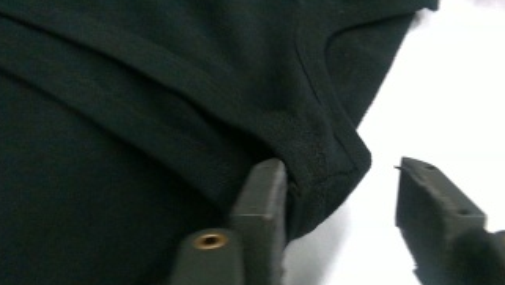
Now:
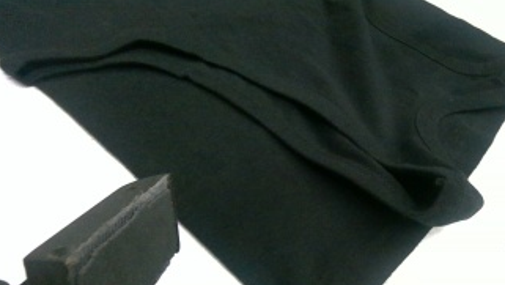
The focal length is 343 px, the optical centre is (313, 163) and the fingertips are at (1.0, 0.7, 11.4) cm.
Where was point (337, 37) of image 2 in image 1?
out of view
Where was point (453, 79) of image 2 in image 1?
out of view
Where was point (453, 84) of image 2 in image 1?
out of view
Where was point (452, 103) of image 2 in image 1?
[342, 15]
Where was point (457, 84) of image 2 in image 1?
out of view
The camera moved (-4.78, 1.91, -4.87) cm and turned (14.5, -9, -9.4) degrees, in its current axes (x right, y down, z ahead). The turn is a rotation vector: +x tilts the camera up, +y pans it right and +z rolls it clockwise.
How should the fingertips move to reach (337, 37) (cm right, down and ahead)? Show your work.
Match in image 1: out of view, so can't triangulate
Depth by eye ≈ 29.9 cm
Right of the camera = (x − centre x) × depth / focal length = (337 − 313) × 29.9 / 343 = 2.1 cm
Down from the camera = (y − centre y) × depth / focal length = (37 − 163) × 29.9 / 343 = -11.0 cm
Offset = (right, down, depth) − fingertips = (2.1, -11.0, 29.9) − (1.0, 0.7, 11.4) = (1.1, -11.7, 18.5) cm
If I closed now, would that point be between the fingertips? no
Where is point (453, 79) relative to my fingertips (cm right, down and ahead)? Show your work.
Match in image 1: out of view, so can't triangulate
Depth by eye ≈ 29.2 cm
Right of the camera ≈ 12.1 cm
Down from the camera ≈ -7.2 cm
Offset = (right, down, depth) − fingertips = (12.1, -7.2, 29.2) − (1.0, 0.7, 11.4) = (11.1, -7.9, 17.8) cm
If I closed now, would that point be between the fingertips? no
